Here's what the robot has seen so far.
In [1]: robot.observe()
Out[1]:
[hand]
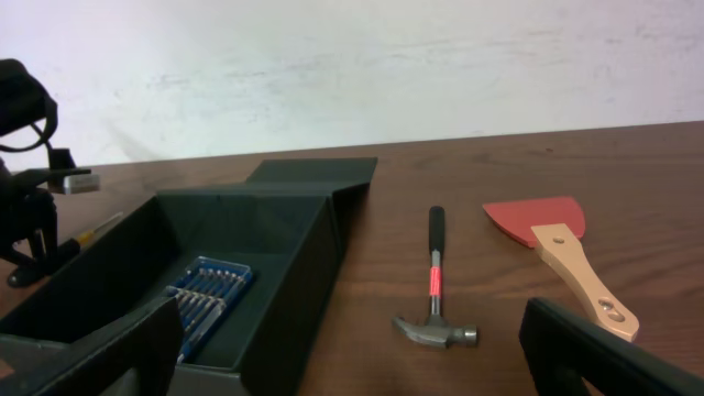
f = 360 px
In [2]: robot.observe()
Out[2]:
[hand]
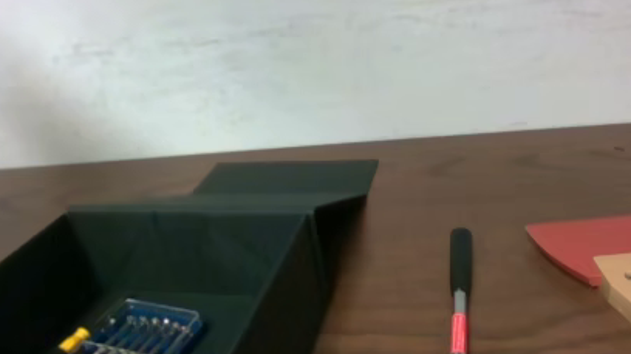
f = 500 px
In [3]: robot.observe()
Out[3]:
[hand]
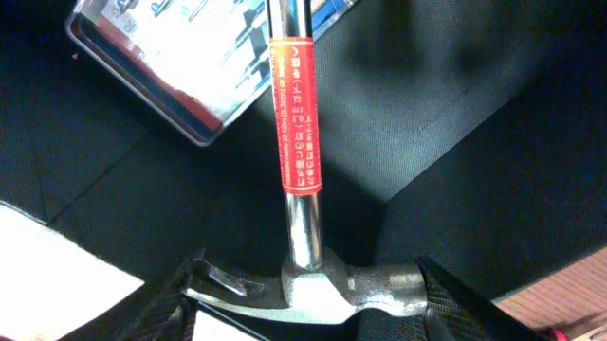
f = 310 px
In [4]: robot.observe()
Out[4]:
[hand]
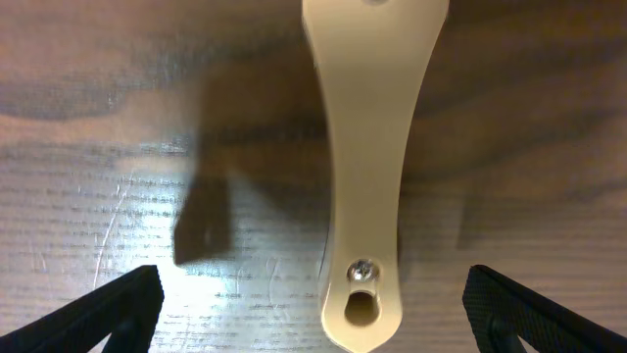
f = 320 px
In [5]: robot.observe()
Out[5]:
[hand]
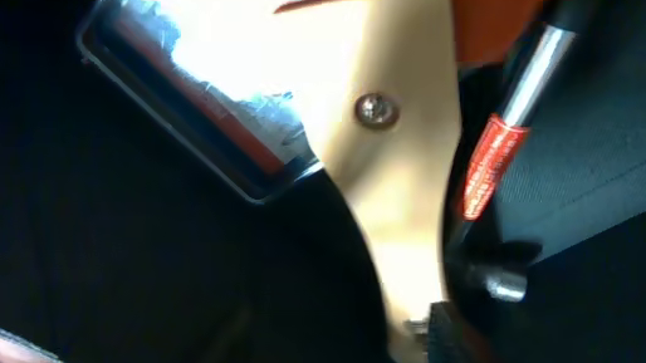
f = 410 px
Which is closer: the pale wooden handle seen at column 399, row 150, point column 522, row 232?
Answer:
The pale wooden handle seen at column 399, row 150
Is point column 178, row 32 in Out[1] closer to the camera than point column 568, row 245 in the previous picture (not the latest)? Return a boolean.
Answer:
False
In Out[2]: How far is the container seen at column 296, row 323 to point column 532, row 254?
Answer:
19.8 centimetres
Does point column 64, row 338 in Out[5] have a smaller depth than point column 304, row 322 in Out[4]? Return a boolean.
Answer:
True
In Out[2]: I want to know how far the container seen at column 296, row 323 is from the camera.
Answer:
29.9 centimetres
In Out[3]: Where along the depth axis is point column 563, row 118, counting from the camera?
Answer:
10.8 centimetres
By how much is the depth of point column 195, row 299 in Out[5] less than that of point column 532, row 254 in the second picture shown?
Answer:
26.6 centimetres
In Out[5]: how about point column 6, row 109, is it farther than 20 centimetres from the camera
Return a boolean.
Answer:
False
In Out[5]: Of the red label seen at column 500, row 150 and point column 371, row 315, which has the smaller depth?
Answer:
The red label seen at column 500, row 150
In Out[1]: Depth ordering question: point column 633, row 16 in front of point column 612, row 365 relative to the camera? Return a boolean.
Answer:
False
